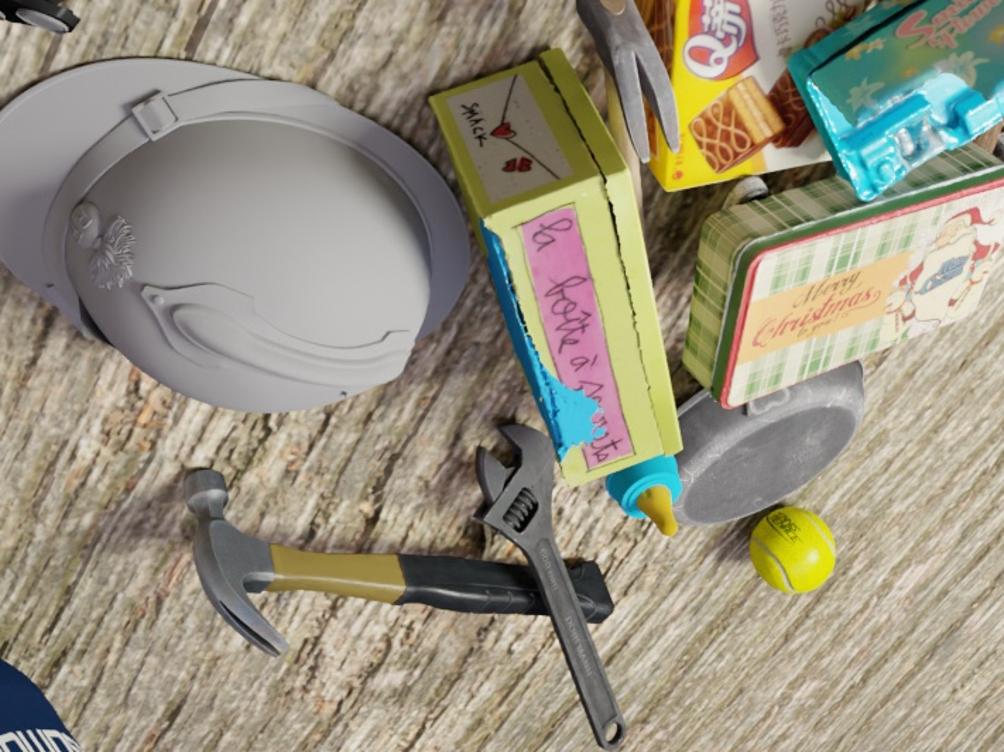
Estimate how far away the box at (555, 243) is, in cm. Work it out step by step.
Endpoints: (508, 68), (644, 462)
True size: about 23.2 cm
Size in pixels = sqrt((644 - 508)^2 + (462 - 68)^2) = 417 px
Focal length: about 1300 px
Distance = focal length * true size / size in pixels = 1300 * 23.2 / 417 = 72.3 cm
